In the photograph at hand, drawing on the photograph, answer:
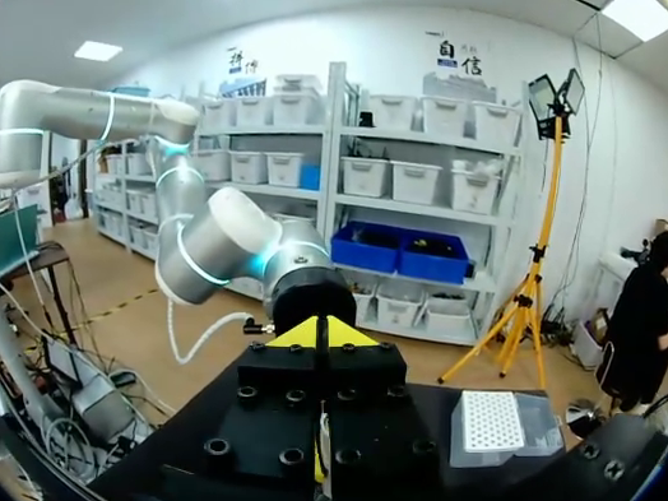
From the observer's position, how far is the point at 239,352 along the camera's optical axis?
1535mm

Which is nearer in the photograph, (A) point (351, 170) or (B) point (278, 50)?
(A) point (351, 170)

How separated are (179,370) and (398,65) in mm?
2602

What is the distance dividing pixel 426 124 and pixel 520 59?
122.4 cm

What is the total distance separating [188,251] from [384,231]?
1.78 m

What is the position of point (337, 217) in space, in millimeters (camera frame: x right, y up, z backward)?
(21, 222, -1795)

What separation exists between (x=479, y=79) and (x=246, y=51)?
2166 millimetres

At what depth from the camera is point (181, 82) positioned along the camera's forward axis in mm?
2322

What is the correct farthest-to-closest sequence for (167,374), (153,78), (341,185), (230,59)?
(153,78), (230,59), (341,185), (167,374)

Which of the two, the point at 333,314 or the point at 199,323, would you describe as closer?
the point at 333,314

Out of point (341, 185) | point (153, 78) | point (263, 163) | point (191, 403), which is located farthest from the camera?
point (153, 78)

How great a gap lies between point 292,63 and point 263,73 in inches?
12.23

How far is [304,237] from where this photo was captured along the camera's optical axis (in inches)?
14.69

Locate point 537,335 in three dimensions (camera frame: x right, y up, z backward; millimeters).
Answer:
(1242, -563, -1244)

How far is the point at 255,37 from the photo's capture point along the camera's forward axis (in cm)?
194.6

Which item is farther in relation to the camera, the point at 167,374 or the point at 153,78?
the point at 153,78

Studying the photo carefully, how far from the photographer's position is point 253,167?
1.78m

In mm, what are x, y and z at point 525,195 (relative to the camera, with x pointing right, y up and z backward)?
(1467, 369, -1639)

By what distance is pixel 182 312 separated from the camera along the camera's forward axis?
180.6 centimetres

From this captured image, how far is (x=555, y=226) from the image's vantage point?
1.58m

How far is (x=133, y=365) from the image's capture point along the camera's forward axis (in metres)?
1.18

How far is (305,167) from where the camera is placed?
5.557 feet

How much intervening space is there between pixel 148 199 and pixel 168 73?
1.71 metres
